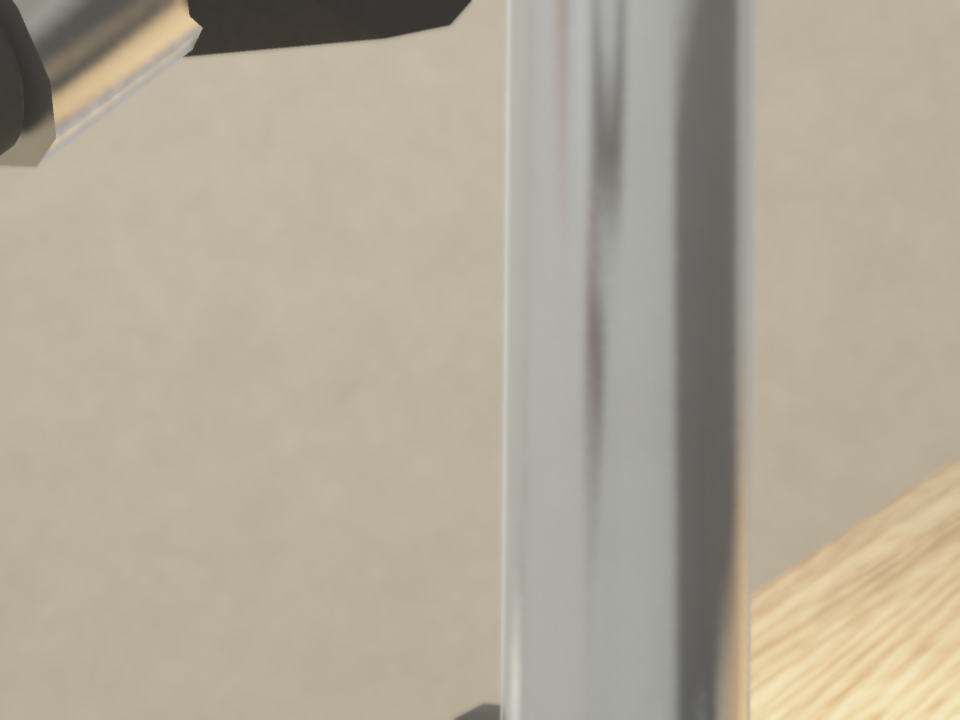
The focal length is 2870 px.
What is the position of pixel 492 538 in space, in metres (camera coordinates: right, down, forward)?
(0.013, 0.186, 2.989)

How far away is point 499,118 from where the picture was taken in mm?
2922

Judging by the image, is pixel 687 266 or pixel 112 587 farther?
pixel 112 587

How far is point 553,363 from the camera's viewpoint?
0.78 m

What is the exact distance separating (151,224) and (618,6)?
7.022 feet

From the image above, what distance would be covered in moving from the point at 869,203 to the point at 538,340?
7.367 feet

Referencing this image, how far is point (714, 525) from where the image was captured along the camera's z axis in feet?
2.57

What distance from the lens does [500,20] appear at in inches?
114.42

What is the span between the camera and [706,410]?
30.78 inches

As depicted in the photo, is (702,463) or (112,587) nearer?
(702,463)

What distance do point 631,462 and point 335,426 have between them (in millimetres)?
2179

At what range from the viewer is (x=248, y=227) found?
290.1cm

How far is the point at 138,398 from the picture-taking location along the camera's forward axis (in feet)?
9.55

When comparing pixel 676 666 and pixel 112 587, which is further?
pixel 112 587

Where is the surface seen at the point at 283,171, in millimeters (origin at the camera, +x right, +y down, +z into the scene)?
(-198, -190, 2898)

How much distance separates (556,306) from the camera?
2.571ft

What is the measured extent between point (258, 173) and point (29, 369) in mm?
304

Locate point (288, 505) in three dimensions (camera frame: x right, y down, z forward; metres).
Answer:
(-0.197, 0.150, 2.952)

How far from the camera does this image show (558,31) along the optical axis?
785mm

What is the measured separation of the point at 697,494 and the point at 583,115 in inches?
4.23

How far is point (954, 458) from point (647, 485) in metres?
2.32
